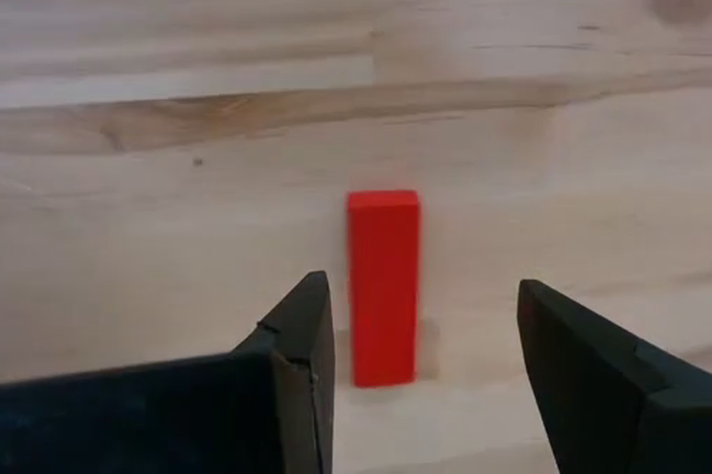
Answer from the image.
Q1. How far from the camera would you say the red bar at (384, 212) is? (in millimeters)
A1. 161

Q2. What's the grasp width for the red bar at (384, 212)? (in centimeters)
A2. 2.5

